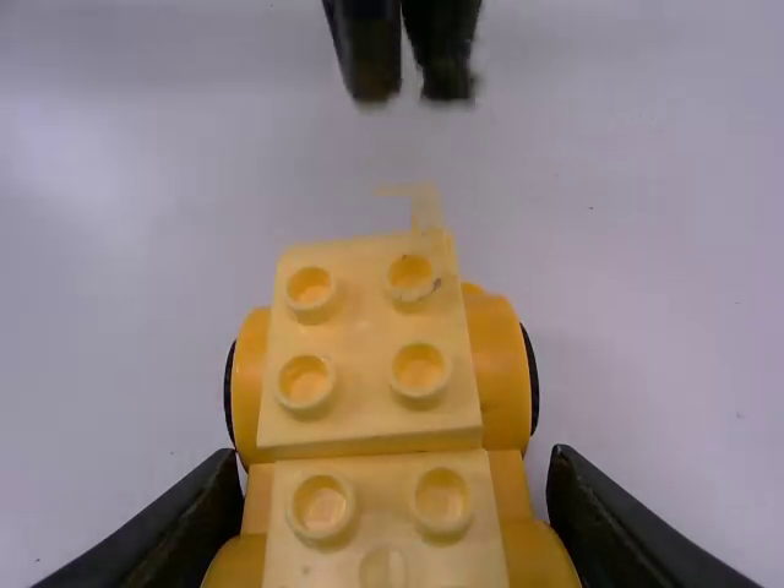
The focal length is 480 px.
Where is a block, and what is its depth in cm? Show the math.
Location: (401, 521)
Edges: (270, 518), (497, 518)
Size in the image = 497 - 270 = 227 px
Actual size ≈ 3.1 cm
Distance = focal length × actual size / size in the image = 480 × 3.1 / 227 = 6.6 cm
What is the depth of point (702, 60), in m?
0.216
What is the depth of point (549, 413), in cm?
11.6
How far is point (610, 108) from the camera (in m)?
0.194
